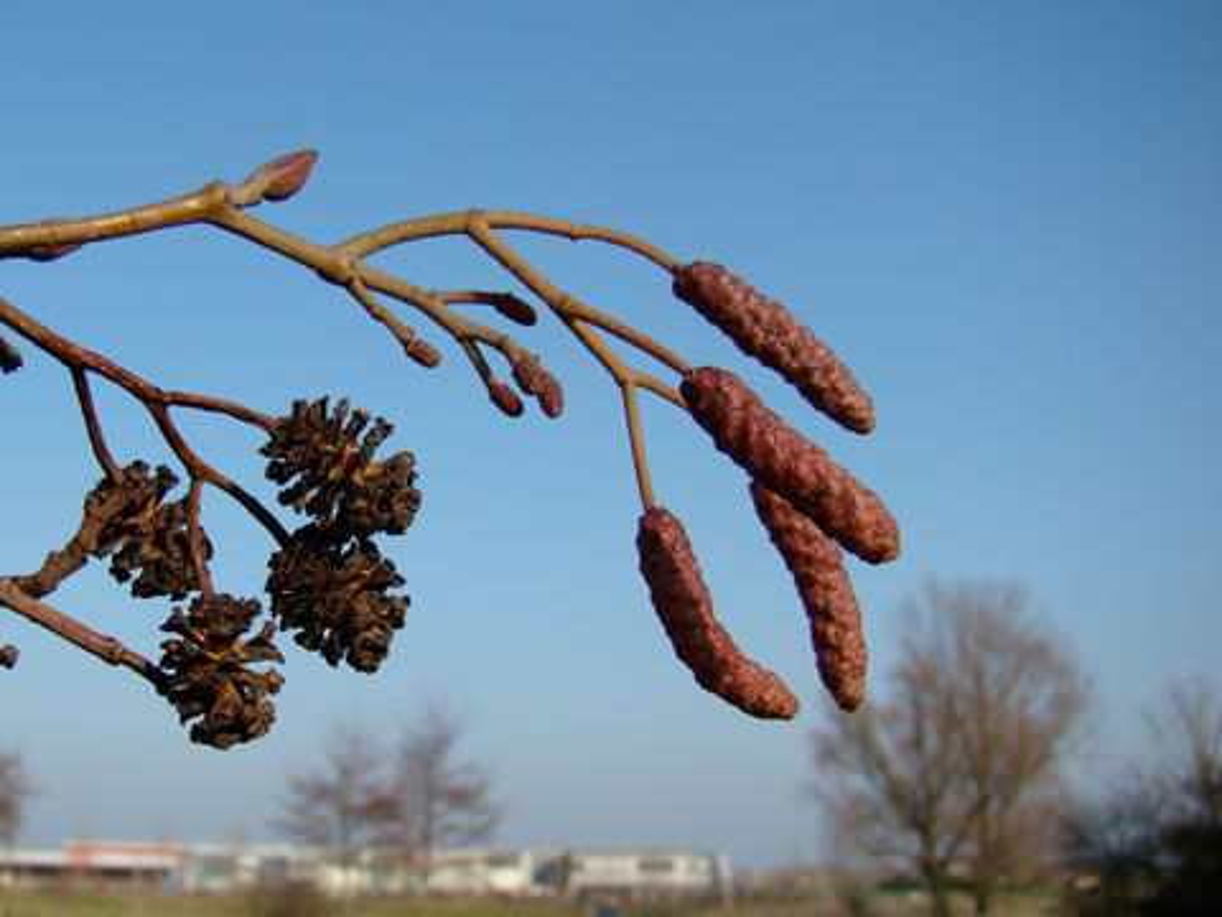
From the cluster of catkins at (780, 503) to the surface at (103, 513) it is 8.8 centimeters.
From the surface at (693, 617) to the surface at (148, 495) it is 7.5 centimeters.
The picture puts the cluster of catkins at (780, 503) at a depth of 26.4 centimeters.
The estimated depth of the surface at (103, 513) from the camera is 28.4 centimeters.
